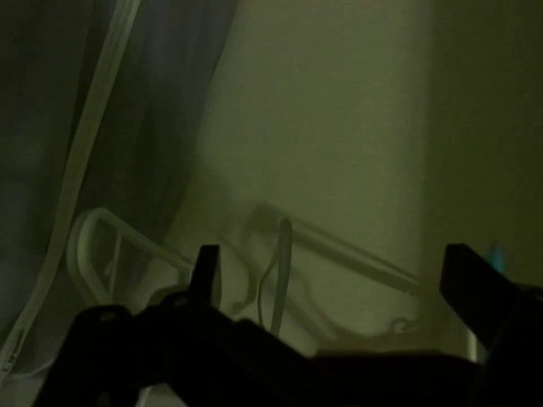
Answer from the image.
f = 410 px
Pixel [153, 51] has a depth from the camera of 515 mm.
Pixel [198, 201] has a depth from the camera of 670 mm.
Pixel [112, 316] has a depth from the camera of 107 mm.
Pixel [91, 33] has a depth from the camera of 410 mm.
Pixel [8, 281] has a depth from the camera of 372 mm.
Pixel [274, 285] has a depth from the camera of 642 mm.
